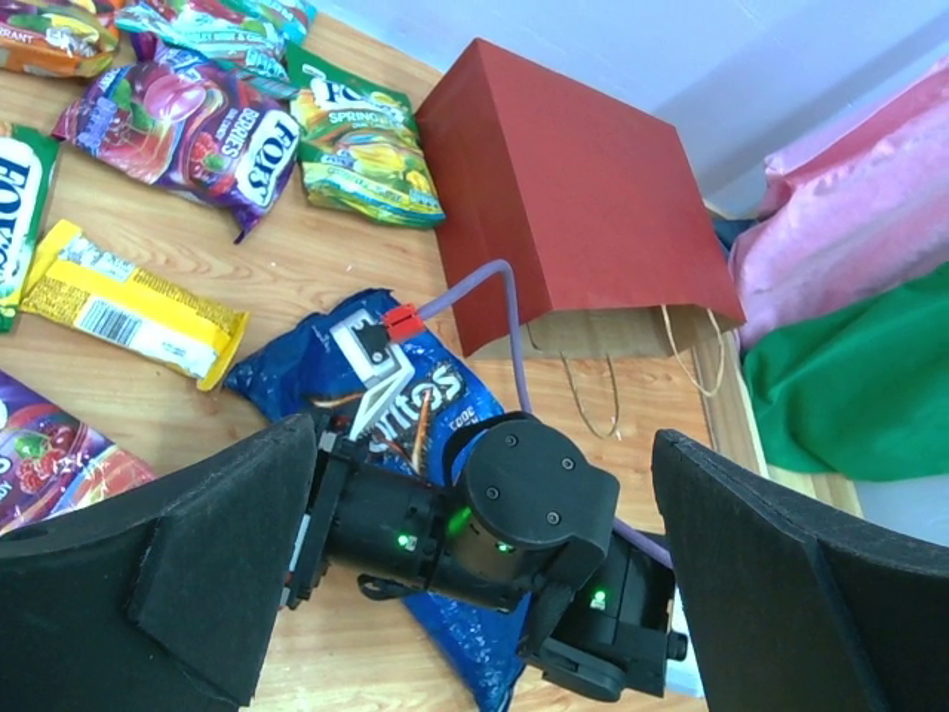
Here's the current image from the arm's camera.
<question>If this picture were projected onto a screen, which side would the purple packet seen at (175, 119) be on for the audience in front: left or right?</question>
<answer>left</answer>
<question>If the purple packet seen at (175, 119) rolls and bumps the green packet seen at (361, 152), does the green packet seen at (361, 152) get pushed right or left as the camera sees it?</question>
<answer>right</answer>
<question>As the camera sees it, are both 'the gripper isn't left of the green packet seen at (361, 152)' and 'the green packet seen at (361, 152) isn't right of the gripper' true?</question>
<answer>yes</answer>
